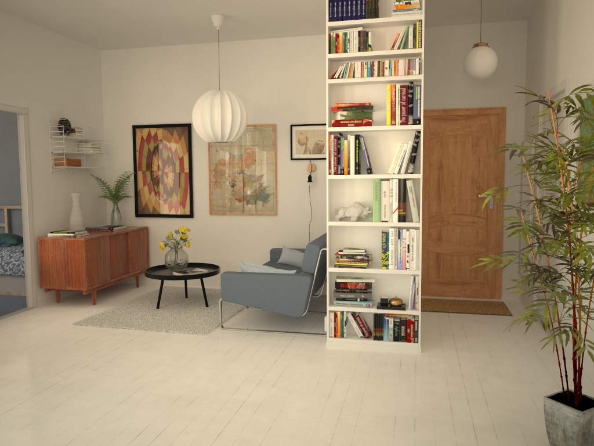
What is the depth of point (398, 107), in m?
3.853
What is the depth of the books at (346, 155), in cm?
397.0
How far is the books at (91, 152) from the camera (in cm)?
603.0
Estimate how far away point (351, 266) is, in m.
4.012
